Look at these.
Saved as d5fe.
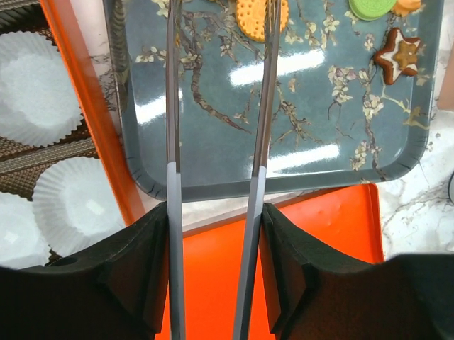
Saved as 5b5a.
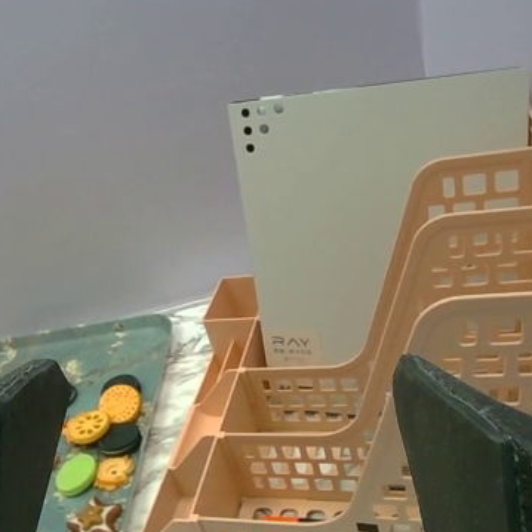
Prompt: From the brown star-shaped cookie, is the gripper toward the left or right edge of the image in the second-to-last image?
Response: left

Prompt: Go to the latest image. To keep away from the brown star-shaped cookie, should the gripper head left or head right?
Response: right

